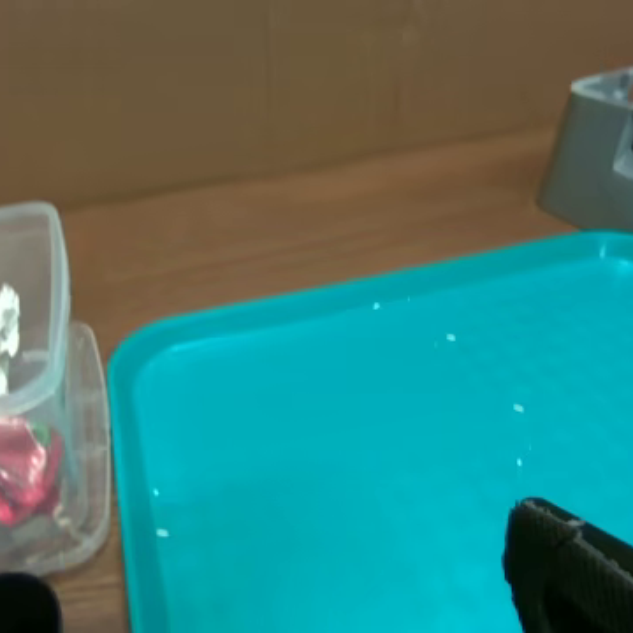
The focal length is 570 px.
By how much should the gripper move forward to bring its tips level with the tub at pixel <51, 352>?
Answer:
Around 0.131 meters
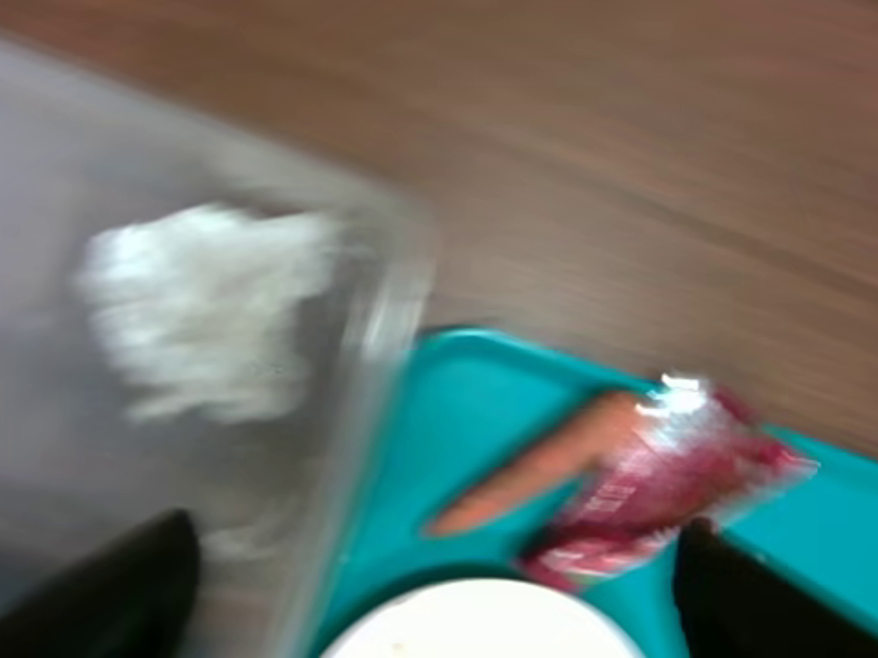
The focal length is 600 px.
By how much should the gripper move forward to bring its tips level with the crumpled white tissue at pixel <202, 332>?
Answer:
Around 0.186 meters
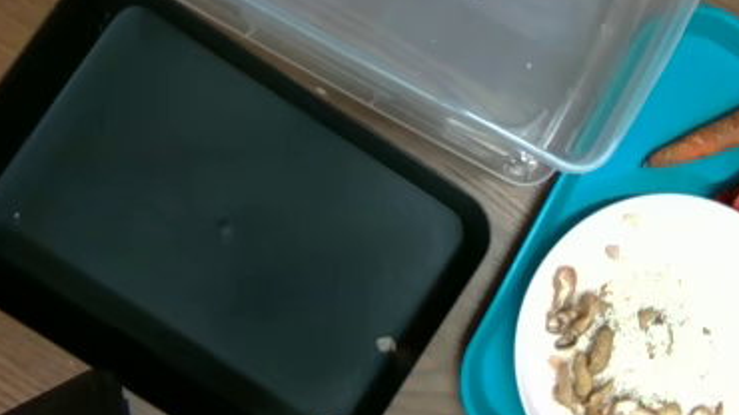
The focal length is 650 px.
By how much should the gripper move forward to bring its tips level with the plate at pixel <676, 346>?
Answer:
Around 0.238 meters
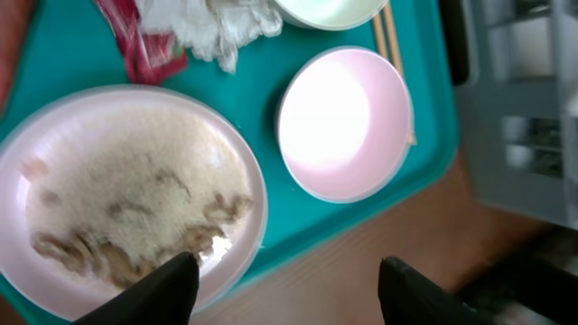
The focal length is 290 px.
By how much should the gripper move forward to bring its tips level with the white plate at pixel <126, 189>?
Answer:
Around 0.116 meters
